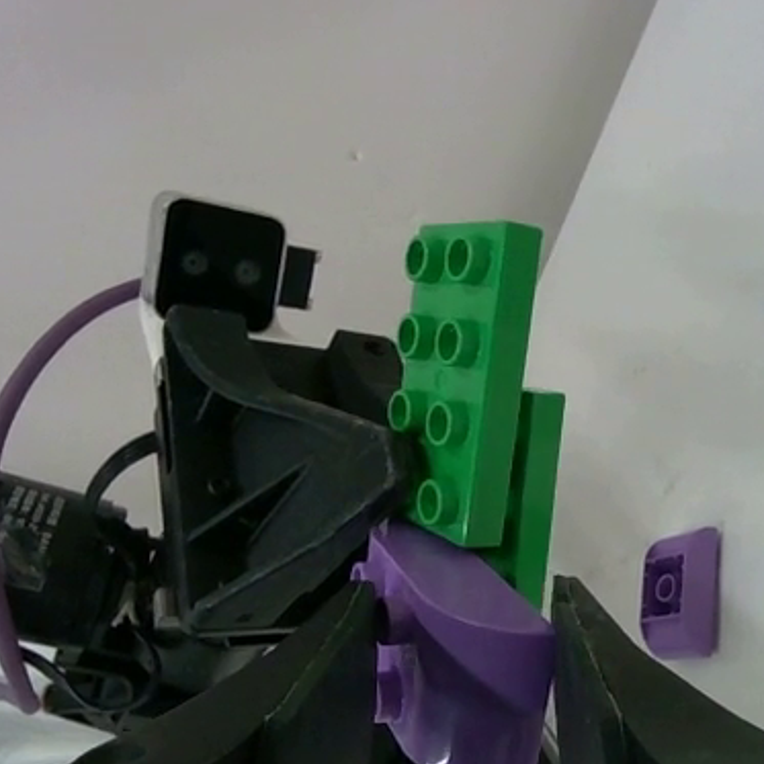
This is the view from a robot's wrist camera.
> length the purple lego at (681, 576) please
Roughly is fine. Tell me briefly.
Around 59 mm long.
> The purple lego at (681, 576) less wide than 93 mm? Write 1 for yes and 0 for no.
1
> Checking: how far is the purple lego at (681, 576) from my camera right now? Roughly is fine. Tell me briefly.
383 mm or so.
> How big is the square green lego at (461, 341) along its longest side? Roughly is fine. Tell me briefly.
Approximately 62 mm.
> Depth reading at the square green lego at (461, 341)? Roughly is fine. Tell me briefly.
Roughly 157 mm.
